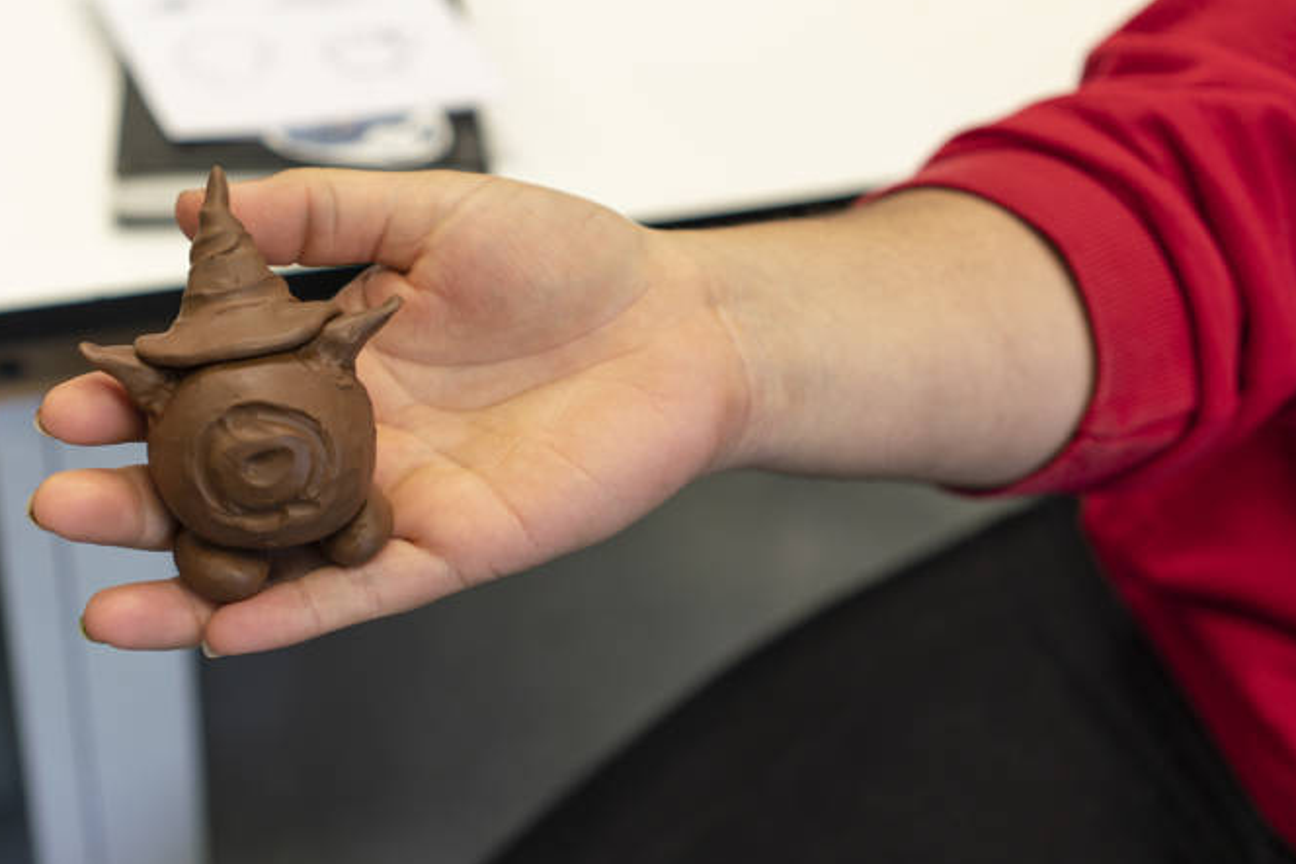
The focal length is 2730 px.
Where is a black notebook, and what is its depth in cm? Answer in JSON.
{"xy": [283, 149], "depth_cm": 128.7}
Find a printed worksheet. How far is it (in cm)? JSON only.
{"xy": [280, 14], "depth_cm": 140.0}
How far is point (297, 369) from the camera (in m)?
1.09
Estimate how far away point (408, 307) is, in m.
1.16
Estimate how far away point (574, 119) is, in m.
1.34
